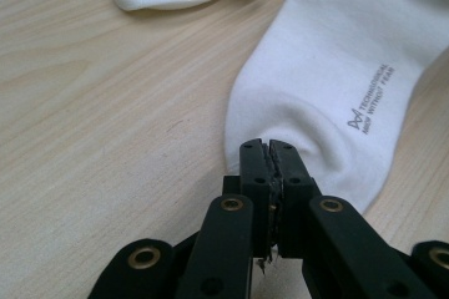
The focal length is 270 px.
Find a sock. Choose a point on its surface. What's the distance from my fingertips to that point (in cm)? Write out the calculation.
Where the fingertips would meet: at (267, 154), depth ≈ 11.2 cm
Sock: at (344, 52), depth ≈ 14.9 cm
Forward = object depth - fingertip depth = 14.9 - 11.2 = 3.7 cm
Right of the fingertips ≈ 4.6 cm
Down from the fingertips ≈ -5.6 cm
Straight-line distance = sqrt(forward^2 + right^2 + down^2) = sqrt(3.7^2 + 4.6^2 + (-5.6)^2) = 8.1 cm
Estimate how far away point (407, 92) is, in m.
0.147
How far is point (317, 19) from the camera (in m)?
0.157
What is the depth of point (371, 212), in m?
0.107
